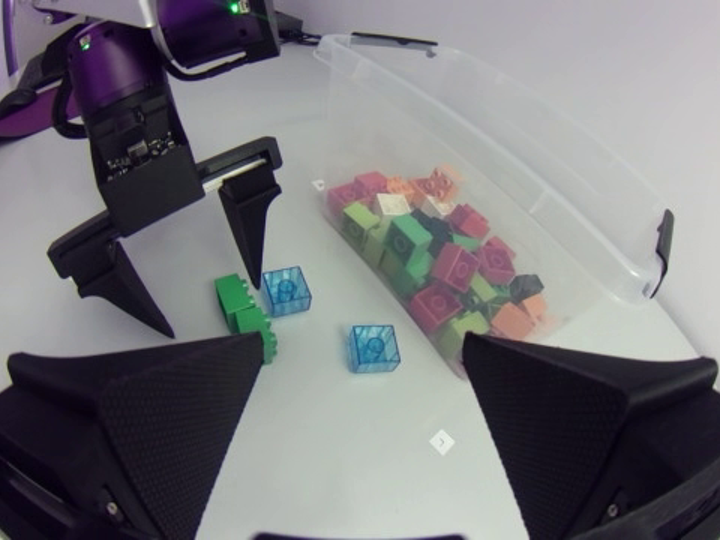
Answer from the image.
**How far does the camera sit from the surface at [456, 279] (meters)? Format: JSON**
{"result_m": 0.223}

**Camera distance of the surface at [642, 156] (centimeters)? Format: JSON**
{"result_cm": 37.2}

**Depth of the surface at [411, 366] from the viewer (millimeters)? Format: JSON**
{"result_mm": 264}

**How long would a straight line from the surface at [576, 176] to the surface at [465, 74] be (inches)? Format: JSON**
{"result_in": 6.3}

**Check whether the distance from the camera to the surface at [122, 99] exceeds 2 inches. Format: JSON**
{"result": true}

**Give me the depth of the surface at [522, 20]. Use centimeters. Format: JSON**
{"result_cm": 42.2}

